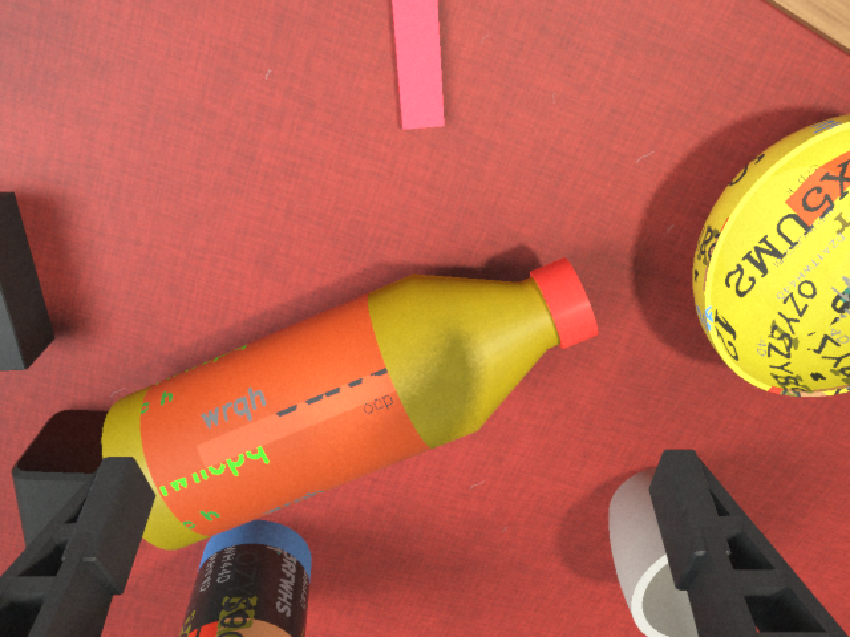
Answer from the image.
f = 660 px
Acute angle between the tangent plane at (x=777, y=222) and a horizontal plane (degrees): 0°
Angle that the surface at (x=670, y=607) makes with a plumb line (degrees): 5°
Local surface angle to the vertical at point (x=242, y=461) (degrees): 76°
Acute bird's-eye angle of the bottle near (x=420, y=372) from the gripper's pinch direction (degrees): 21°
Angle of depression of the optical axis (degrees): 64°
